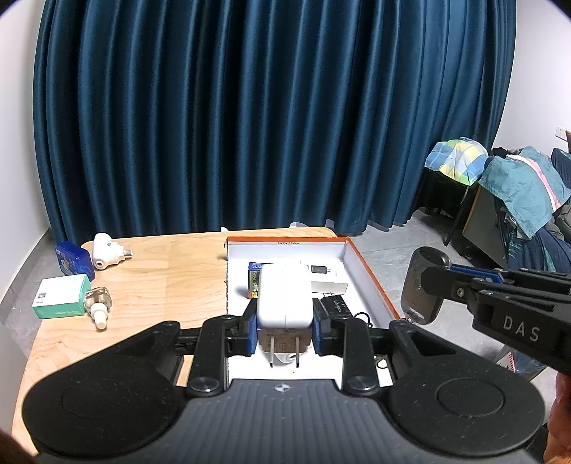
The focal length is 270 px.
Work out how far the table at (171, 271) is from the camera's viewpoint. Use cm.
approximately 42.7 cm
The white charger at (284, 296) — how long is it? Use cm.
approximately 5.0 cm
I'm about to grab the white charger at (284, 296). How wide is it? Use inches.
approximately 1.1 in
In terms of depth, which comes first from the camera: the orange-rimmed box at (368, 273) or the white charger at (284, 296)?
the white charger
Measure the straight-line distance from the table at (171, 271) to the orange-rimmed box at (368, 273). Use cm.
approximately 33.5 cm
